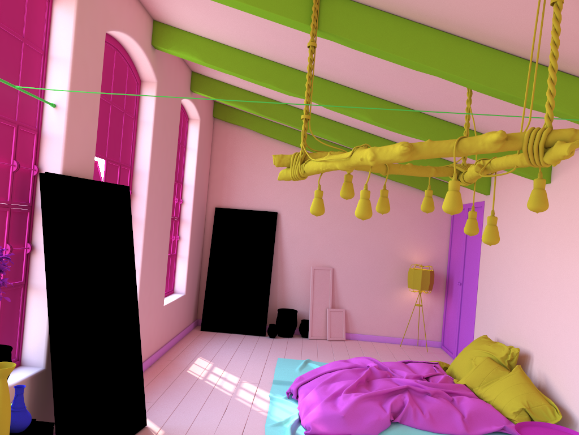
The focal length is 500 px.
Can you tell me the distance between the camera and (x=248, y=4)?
11.6ft

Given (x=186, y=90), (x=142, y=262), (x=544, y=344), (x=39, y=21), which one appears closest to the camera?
(x=39, y=21)

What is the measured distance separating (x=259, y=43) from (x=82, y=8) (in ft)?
5.83

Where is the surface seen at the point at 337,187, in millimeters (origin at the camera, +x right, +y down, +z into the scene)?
(886, -650, 9193)

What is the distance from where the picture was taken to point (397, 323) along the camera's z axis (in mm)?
9125

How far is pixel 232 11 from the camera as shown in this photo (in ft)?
14.9

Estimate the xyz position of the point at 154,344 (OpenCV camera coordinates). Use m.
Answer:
(-1.80, 1.61, 6.71)

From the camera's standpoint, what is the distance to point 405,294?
9.12 m

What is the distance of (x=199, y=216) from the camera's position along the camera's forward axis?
28.9 feet

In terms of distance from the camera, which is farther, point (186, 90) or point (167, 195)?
point (186, 90)

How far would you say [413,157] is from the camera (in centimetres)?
266

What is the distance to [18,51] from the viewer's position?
354 centimetres

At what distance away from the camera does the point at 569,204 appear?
4983 millimetres

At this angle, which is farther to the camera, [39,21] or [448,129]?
[448,129]

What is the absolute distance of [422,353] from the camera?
337 inches

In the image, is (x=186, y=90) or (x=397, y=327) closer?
(x=186, y=90)

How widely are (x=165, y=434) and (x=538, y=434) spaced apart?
3181 mm

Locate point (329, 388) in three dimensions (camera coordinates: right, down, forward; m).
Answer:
(0.42, 1.72, 5.23)

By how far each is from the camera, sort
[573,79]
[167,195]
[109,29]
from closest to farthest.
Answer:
[573,79] → [109,29] → [167,195]

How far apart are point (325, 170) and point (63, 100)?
7.17ft

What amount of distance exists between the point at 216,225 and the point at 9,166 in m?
5.67

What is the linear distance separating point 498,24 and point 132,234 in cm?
346

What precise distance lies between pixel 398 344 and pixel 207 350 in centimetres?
356
